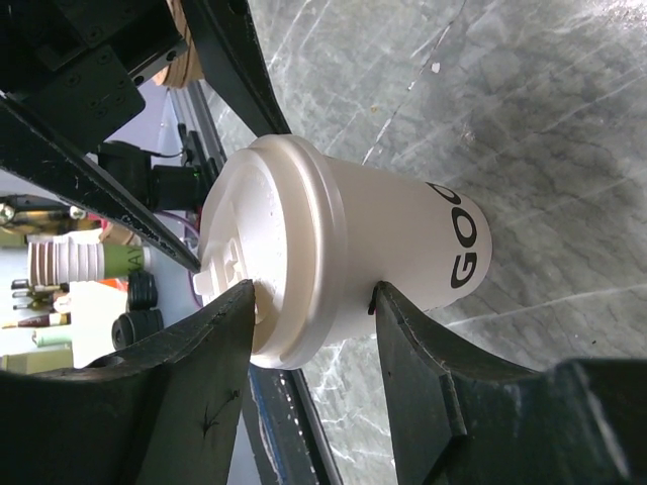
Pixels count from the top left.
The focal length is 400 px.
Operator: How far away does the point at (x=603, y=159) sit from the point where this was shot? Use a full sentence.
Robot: The depth of the point at (x=603, y=159) is 15.6 centimetres.
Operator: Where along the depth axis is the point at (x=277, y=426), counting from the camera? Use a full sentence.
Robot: From the look of it, the point at (x=277, y=426) is 38.8 centimetres from the camera.
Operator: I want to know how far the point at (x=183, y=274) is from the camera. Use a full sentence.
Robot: From the look of it, the point at (x=183, y=274) is 67.2 centimetres from the camera.
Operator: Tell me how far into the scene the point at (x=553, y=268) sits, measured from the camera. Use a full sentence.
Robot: The z-distance from the camera to the point at (x=553, y=268) is 17.2 centimetres.
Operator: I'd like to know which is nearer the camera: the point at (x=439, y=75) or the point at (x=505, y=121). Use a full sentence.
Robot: Weighing the point at (x=439, y=75) against the point at (x=505, y=121) for camera distance, the nearer is the point at (x=505, y=121).
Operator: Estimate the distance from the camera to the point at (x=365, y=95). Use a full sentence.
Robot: Looking through the camera, the point at (x=365, y=95) is about 27.6 centimetres away.
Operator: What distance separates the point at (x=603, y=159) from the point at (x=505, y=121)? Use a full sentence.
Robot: Measured point to point, the point at (x=603, y=159) and the point at (x=505, y=121) are 4.8 centimetres apart.
